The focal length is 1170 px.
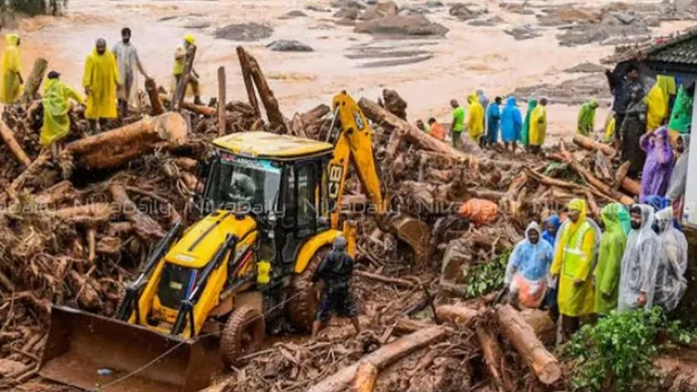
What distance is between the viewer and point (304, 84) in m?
37.5

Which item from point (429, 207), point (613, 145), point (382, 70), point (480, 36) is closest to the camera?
point (429, 207)

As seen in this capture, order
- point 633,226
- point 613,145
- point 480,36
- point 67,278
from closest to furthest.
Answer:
point 633,226
point 67,278
point 613,145
point 480,36

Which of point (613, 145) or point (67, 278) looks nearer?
point (67, 278)

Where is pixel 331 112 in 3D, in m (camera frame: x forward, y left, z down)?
(17.47, 0.25, -1.24)

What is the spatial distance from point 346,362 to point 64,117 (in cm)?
566

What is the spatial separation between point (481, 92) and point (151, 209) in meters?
10.9

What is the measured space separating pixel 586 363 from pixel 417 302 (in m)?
4.04

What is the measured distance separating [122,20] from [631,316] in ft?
149

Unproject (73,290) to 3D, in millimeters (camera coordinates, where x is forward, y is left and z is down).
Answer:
(12677, 2999, 1035)

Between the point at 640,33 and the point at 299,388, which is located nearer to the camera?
the point at 299,388

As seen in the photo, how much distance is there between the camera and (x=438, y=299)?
518 inches

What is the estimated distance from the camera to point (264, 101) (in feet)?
55.1

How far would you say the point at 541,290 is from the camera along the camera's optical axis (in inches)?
435

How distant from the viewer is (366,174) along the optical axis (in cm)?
1398

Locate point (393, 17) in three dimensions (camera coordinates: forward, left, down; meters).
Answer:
(53.01, -2.05, -8.08)

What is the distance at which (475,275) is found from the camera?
42.8ft

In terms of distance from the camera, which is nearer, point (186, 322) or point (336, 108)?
point (186, 322)

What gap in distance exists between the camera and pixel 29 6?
154 ft

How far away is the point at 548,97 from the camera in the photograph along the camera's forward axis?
35.3 m

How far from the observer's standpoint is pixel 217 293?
36.6 feet

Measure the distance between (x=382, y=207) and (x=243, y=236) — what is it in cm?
348

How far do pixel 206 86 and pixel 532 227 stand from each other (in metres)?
25.3
